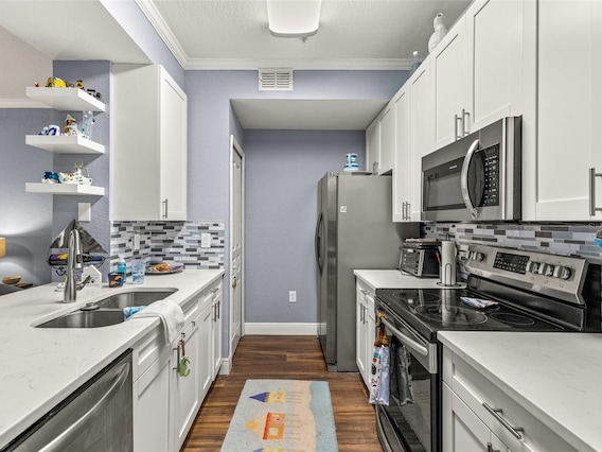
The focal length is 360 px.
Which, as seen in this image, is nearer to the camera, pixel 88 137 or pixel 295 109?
pixel 88 137

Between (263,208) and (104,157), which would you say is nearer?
(104,157)

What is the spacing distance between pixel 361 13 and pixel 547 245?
5.87 ft

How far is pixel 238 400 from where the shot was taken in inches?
100

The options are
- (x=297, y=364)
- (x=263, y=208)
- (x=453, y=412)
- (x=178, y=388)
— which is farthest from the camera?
(x=263, y=208)

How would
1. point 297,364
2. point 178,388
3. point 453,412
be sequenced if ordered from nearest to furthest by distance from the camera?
point 453,412, point 178,388, point 297,364

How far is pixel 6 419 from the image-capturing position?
698mm

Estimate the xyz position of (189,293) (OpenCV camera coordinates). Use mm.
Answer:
(-629, 377, 1992)

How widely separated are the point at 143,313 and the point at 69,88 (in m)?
1.39

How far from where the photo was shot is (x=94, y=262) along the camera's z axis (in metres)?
2.16

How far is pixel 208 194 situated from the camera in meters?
3.03

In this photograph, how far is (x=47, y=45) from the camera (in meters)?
2.02

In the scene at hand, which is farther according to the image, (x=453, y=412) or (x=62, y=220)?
(x=62, y=220)

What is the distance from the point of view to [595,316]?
52.3 inches

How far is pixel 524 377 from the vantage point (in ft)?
3.08

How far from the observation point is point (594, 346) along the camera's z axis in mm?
1175

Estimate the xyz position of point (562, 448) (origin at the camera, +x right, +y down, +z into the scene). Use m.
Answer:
(0.54, 0.46, 0.77)

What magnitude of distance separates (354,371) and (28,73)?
3962 mm

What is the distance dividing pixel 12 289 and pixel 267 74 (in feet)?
7.90

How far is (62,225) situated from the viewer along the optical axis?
7.32 feet

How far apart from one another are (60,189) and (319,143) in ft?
8.82

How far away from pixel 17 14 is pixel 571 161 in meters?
2.43

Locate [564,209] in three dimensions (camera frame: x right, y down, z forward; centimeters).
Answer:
(83, -5, 118)
